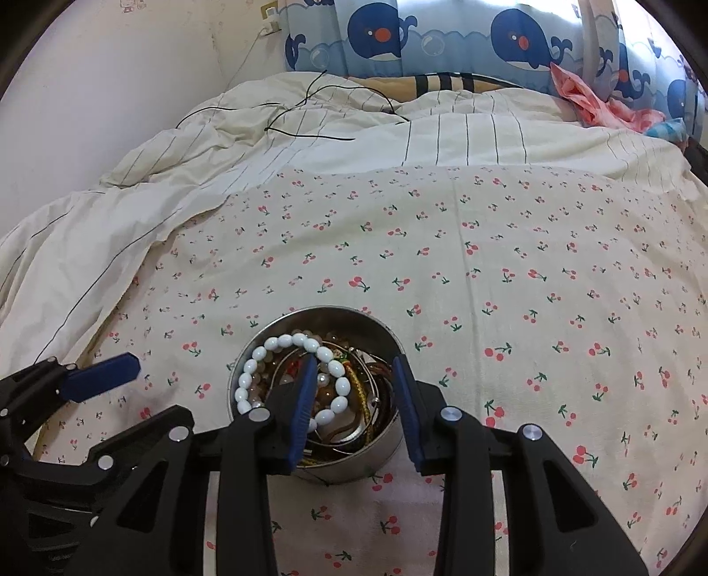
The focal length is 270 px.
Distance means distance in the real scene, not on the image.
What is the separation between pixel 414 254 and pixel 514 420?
16.6 centimetres

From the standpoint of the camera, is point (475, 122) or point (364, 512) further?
point (475, 122)

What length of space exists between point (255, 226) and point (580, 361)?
0.363 meters

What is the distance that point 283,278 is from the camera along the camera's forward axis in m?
0.251

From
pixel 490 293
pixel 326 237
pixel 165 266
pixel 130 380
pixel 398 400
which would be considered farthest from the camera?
pixel 165 266

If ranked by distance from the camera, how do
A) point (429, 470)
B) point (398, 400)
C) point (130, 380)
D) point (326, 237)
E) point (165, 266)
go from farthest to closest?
1. point (165, 266)
2. point (326, 237)
3. point (130, 380)
4. point (398, 400)
5. point (429, 470)

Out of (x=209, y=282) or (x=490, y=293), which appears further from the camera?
(x=209, y=282)

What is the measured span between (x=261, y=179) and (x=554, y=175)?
1.588 feet

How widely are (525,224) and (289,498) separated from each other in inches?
12.40

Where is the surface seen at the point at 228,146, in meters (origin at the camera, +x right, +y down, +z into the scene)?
(-0.333, -0.396, 0.582)

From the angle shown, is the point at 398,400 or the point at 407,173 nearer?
the point at 398,400

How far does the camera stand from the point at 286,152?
1.717ft

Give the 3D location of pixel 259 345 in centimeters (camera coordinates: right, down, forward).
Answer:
(-5.8, 2.9, 15.8)

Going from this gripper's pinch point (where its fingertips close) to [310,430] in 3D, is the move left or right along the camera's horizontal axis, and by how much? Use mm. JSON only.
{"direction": "left", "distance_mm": 23}

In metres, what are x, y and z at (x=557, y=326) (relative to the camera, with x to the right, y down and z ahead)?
(0.144, 0.021, 0.154)

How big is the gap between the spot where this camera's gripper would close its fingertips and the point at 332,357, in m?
0.019

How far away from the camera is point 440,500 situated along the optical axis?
0.346ft

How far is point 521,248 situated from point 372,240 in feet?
0.479

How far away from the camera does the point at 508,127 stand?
378 mm

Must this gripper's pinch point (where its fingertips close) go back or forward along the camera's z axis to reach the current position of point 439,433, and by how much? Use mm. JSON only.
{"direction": "back", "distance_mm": 59}

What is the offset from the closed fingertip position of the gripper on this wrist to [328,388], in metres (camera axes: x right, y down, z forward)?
(-0.015, 0.012, 0.010)

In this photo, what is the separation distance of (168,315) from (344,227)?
0.206m

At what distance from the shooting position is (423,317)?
7.59 inches

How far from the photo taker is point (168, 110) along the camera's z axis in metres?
0.567

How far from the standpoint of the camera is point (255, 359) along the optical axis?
154 mm

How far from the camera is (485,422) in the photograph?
5.10 inches

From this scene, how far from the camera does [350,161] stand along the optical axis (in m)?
0.423
